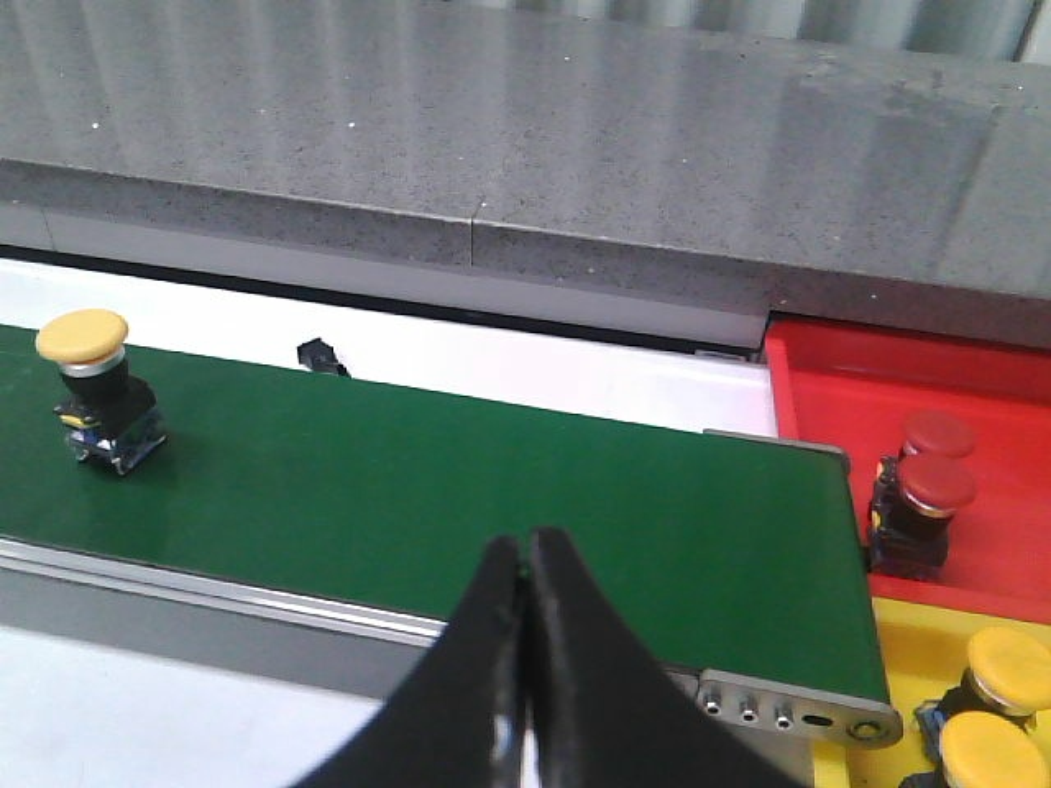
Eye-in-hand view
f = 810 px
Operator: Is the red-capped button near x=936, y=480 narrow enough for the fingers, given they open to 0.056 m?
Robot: yes
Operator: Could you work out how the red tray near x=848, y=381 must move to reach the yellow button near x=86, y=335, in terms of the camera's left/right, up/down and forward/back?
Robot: left by 0.437 m, up by 0.022 m, back by 0.240 m
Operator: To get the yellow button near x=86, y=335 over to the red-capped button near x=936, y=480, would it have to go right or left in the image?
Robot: right
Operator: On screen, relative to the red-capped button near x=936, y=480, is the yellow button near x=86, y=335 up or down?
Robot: up
